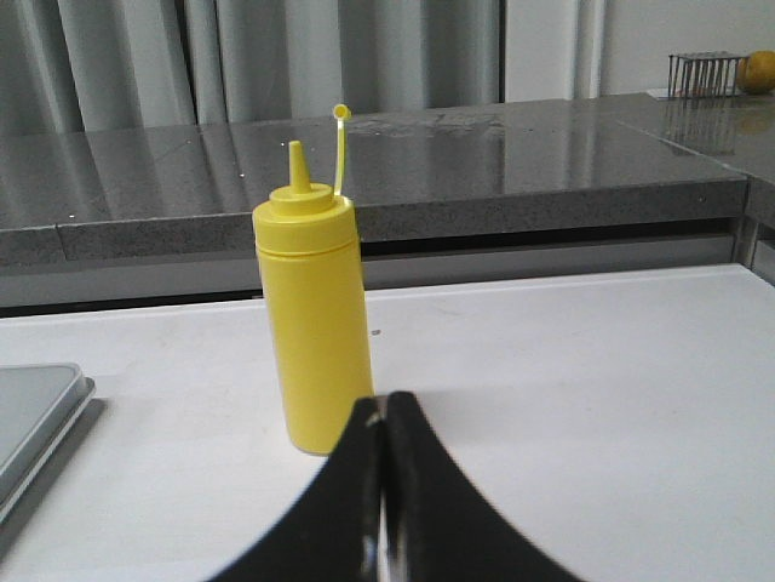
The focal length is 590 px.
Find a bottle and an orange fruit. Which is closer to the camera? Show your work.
Bottle: at (313, 315), depth ≈ 35.3 cm
Orange fruit: at (757, 72), depth ≈ 97.8 cm
Comparison: 35.3 < 97.8
Closer to the camera: bottle
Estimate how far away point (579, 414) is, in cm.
41.5
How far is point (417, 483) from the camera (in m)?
0.081
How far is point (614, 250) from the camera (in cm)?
61.4
